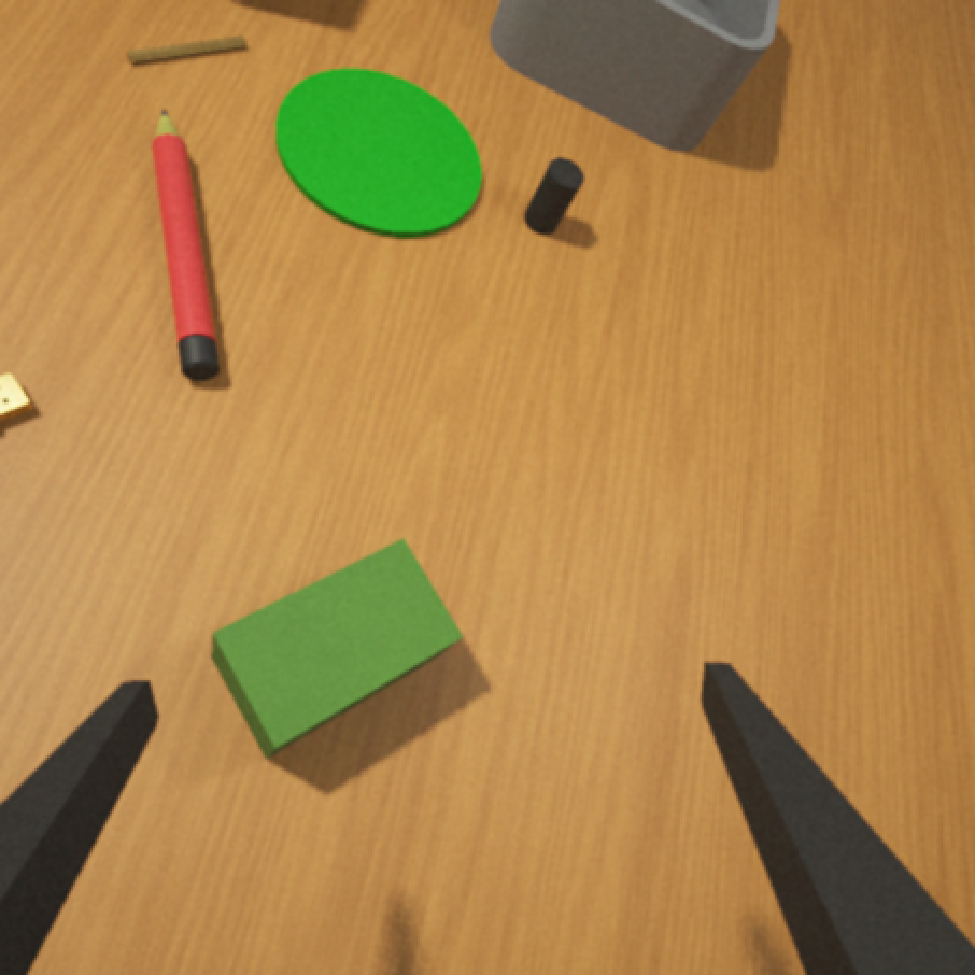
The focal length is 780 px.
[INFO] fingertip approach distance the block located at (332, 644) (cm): 8
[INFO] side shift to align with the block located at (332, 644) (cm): left: 3
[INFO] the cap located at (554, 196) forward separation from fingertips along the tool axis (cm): 25
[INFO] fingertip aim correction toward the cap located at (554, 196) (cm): right: 4 and up: 6
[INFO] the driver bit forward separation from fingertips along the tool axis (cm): 27
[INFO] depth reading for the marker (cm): 27
